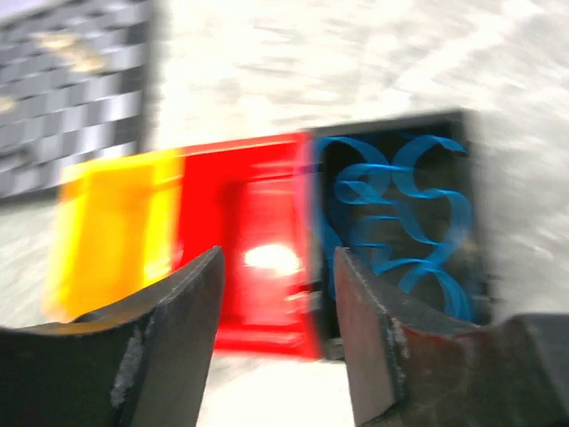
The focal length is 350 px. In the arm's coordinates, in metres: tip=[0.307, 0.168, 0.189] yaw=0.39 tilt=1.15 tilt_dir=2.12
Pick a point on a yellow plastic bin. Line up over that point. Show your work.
Yellow plastic bin: at (119, 205)
Where the gripper would land: (354, 279)
Gap right in the image ≈ -0.261 m
Gap up in the image ≈ 0.087 m
Image right, in the arm's axes = (cos(yaw), sin(yaw)) = (cos(0.39), sin(0.39)) = (0.925, 0.380)
Image up, in the arm's axes = (-sin(yaw), cos(yaw)) = (-0.380, 0.925)
Move = gap right × image right + gap up × image up = -0.261 × (0.925, 0.380) + 0.087 × (-0.380, 0.925) = (-0.274, -0.019) m
Goal = tip + move = (0.307, 0.168) + (-0.274, -0.019) = (0.033, 0.149) m
Length of the move = √((-0.274)² + (-0.019)²) = 0.275 m
Lined up to begin with (within 0.02 m)? 0.275 ≥ 0.02, so no
